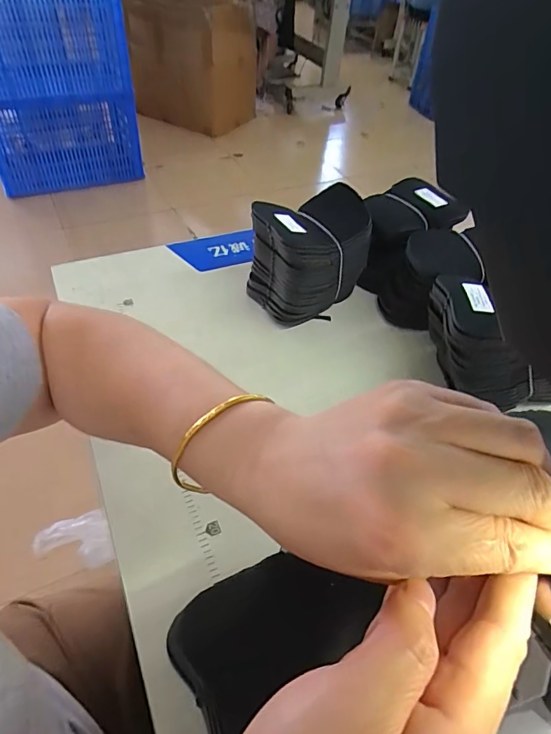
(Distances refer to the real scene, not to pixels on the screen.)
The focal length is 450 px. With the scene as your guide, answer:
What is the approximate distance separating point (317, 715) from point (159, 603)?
0.747ft

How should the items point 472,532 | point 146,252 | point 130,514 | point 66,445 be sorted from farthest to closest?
point 66,445, point 146,252, point 130,514, point 472,532

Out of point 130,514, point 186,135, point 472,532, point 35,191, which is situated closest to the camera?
point 472,532

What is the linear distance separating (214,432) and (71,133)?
2381mm

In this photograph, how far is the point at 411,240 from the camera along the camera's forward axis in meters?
0.505

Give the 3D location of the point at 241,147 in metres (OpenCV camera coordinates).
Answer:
(-0.186, -1.199, 2.473)

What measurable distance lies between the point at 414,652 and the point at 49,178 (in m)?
2.301

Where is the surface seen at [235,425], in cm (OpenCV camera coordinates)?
(-1.9, 2.7, 20.7)

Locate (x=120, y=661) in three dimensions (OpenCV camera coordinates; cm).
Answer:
(-13.7, 26.0, 40.0)

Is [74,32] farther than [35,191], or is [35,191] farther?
[35,191]

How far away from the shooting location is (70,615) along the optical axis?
17.01 inches

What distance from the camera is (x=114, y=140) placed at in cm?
221.7

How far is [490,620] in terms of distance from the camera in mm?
158

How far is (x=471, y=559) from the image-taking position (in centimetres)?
14.4

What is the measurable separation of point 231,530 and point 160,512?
6.3 cm

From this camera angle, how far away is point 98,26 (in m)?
1.828

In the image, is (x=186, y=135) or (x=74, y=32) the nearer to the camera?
(x=74, y=32)

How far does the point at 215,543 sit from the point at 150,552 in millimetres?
51

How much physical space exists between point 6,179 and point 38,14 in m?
0.630

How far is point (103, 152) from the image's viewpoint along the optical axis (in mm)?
2246

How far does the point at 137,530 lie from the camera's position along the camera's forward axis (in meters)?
0.367

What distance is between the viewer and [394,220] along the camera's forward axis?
1.768 feet

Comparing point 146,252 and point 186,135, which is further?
point 186,135
